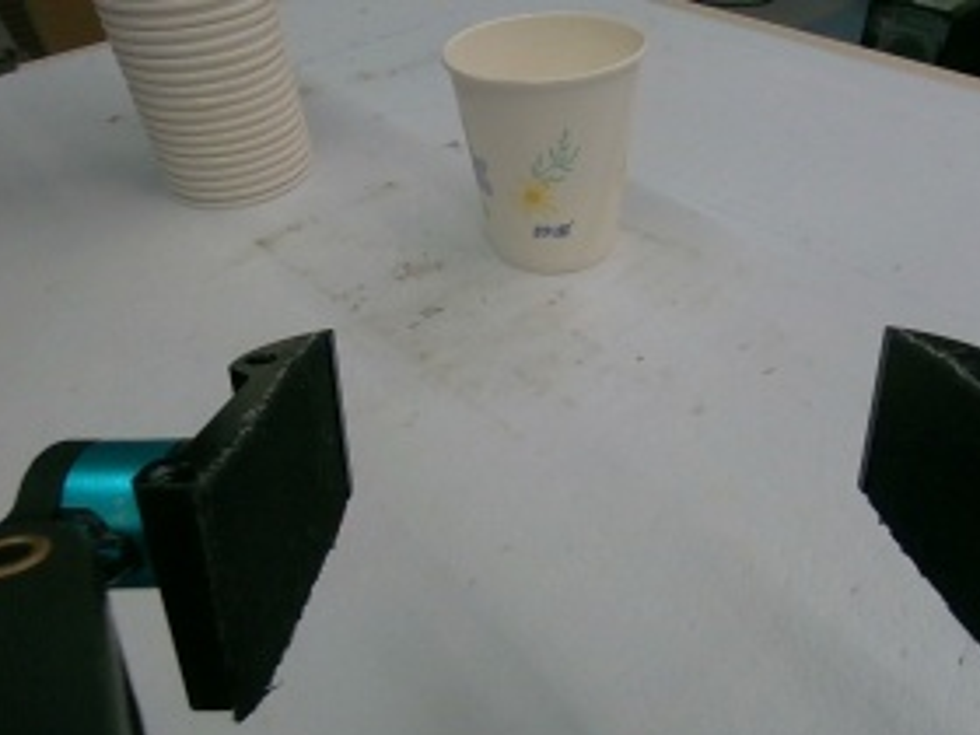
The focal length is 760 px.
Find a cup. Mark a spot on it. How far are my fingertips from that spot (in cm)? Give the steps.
Where the fingertips would meet: at (605, 463), depth: about 11.2 cm
Cup: at (554, 166), depth: about 27.3 cm
Forward = object depth - fingertip depth = 27.3 - 11.2 = 16.1 cm
Right of the fingertips: about -0.5 cm
Down from the fingertips: about -9.7 cm
Total distance = sqrt(forward^2 + right^2 + down^2) = sqrt(16.1^2 + (-0.5)^2 + (-9.7)^2) = 18.8 cm
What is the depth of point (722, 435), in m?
0.241
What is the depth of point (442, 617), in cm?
19.9
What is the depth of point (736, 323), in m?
0.281
